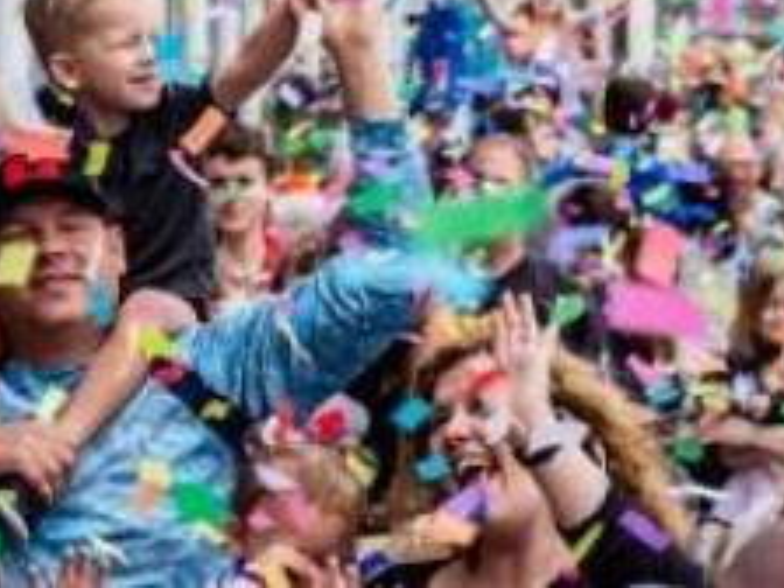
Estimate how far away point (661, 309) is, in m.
8.883
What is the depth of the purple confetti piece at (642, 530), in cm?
545.3
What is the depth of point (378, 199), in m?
5.777
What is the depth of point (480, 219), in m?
7.336
